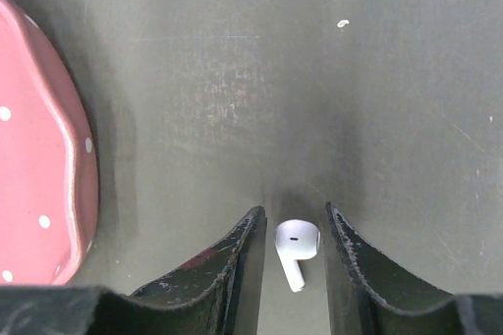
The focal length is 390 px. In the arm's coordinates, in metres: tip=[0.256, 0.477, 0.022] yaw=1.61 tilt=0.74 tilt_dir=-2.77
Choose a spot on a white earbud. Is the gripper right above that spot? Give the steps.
White earbud: at (297, 236)
Spot straight below the gripper: (295, 214)
Offset right in the image ≈ 0.001 m
Offset up in the image ≈ -0.008 m
Image right, in the arm's axes = (cos(yaw), sin(yaw)) = (cos(1.61), sin(1.61)) = (-0.039, 0.999)
Image up, in the arm's axes = (-sin(yaw), cos(yaw)) = (-0.999, -0.039)
Move = offset right * image right + offset up * image up = 0.001 * (-0.039, 0.999) + (-0.008) * (-0.999, -0.039) = (0.008, 0.001) m
Goal = tip + move = (0.256, 0.477) + (0.008, 0.001) = (0.264, 0.478) m
Distance to move = sqrt(0.008^2 + 0.001^2) = 0.008 m
Lined up (within 0.02 m)? 0.008 < 0.02, so yes
